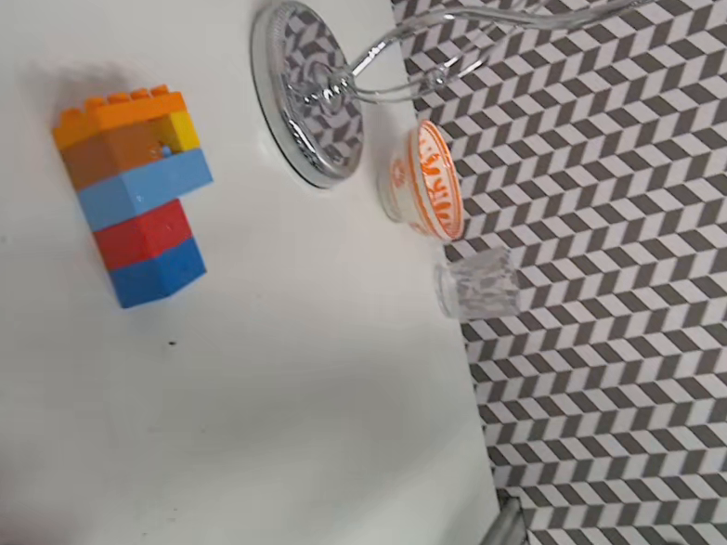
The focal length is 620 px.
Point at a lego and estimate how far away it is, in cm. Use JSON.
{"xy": [149, 186], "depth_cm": 30.4}
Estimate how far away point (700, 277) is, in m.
0.715
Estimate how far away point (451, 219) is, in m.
0.703
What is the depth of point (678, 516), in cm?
71.2
